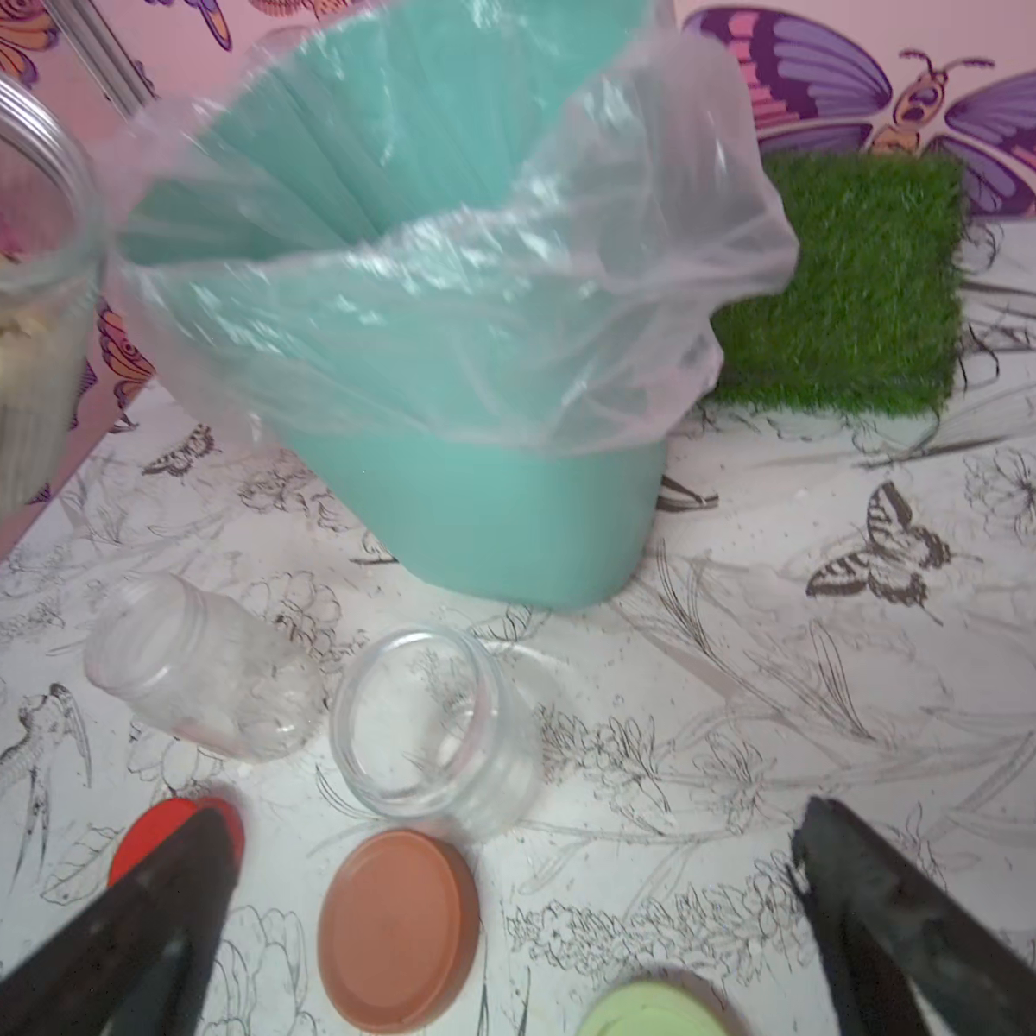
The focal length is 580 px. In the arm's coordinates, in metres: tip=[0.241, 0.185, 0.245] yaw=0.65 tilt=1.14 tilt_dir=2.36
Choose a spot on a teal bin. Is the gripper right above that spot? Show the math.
Teal bin: at (439, 249)
Going straight down, the gripper lands at: (664, 936)
Offset right in the picture ~ -0.016 m
Offset up in the picture ~ 0.130 m
Picture right, in the arm's axes = (cos(yaw), sin(yaw)) = (cos(0.65), sin(0.65)) = (0.796, 0.605)
Picture up, in the arm's axes = (-sin(yaw), cos(yaw)) = (-0.605, 0.796)
Move = offset right * picture right + offset up * picture up = -0.016 * (0.796, 0.605) + 0.130 * (-0.605, 0.796) = (-0.091, 0.094) m
Goal = tip + move = (0.241, 0.185) + (-0.091, 0.094) = (0.150, 0.279) m
Distance to move = sqrt((-0.091)**2 + 0.094**2) = 0.131 m
Lined up (within 0.02 m)? 0.131 >= 0.02, so no
